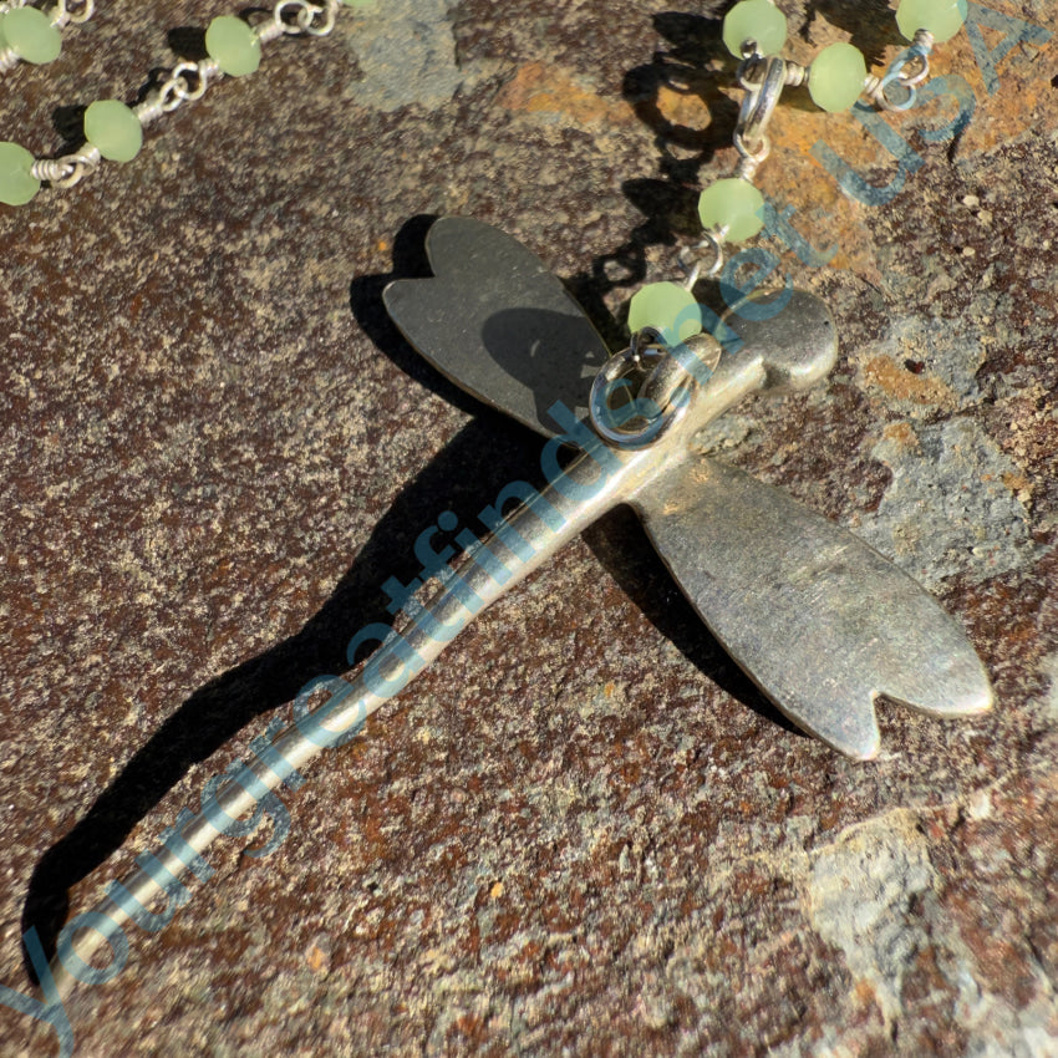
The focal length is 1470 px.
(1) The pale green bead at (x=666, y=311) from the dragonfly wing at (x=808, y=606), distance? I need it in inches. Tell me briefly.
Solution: Somewhere around 0.7 in.
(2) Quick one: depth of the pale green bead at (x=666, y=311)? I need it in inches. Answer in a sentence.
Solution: The pale green bead at (x=666, y=311) sits about 3.3 in away.
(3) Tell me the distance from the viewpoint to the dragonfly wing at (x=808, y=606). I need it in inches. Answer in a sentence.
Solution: It's 3.1 in away.
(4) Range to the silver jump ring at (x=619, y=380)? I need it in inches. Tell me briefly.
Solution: 3.3 in.
